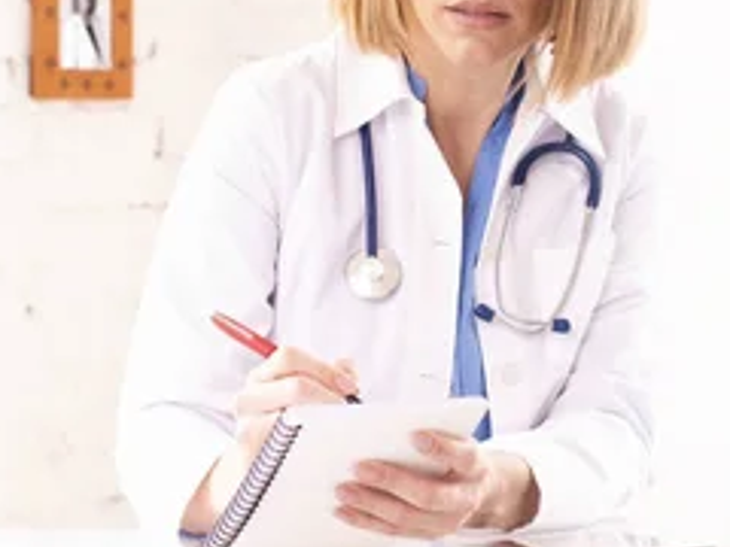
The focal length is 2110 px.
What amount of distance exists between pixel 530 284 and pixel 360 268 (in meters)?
0.19

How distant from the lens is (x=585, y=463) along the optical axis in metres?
2.01

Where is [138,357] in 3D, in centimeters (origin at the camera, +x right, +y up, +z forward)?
(-23, -8, 213)

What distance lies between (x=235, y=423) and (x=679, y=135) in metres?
1.68

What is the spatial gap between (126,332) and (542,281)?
182 cm

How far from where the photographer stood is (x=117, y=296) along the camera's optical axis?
391cm

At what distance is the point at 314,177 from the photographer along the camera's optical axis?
2212 mm

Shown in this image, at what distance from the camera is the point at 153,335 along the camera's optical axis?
6.93 ft

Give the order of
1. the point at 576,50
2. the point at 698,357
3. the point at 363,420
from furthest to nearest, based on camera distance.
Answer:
the point at 698,357 → the point at 576,50 → the point at 363,420

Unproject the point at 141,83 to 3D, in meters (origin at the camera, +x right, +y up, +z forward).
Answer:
(-0.41, 0.35, 3.91)

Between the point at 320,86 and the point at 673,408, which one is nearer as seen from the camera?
the point at 320,86

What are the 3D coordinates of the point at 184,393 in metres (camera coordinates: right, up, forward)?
(-0.17, -0.12, 2.06)

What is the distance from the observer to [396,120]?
226 centimetres

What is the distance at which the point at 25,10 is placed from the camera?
12.1 feet

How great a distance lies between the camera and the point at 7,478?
148 inches

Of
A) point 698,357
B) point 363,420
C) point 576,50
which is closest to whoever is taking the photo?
point 363,420

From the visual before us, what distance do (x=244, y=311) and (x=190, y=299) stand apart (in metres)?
0.06

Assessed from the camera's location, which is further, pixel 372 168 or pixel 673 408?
pixel 673 408

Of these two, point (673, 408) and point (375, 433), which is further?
point (673, 408)

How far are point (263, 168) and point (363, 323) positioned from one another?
195mm

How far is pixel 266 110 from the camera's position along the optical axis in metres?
2.21

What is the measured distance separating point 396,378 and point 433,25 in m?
0.37

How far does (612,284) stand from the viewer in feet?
7.54
